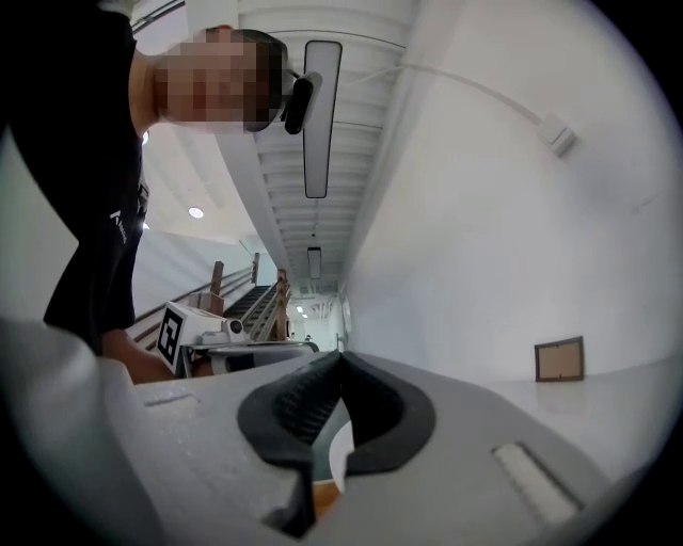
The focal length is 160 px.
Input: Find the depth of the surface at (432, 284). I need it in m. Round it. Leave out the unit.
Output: 0.8
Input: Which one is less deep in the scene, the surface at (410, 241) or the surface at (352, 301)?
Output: surface at (410, 241)
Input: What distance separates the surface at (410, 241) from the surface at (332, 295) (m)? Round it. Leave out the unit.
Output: 3.7
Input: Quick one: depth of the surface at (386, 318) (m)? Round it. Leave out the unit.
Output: 1.5
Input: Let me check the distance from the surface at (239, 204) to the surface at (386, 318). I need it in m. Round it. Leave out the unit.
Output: 3.1
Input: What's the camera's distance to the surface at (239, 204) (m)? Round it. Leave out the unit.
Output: 2.6
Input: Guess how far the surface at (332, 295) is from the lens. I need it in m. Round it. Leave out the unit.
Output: 4.5
